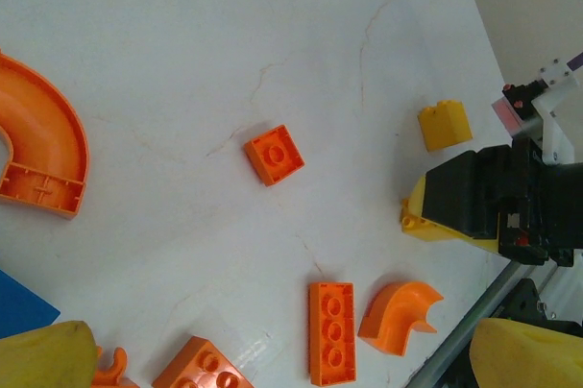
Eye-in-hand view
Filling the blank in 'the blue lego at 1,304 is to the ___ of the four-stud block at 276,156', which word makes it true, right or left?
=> left
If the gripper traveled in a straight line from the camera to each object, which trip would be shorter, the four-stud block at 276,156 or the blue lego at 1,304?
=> the blue lego
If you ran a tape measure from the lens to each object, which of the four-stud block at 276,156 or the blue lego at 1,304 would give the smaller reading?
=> the blue lego
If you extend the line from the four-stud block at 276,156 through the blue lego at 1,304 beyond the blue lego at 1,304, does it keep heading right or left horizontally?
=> left
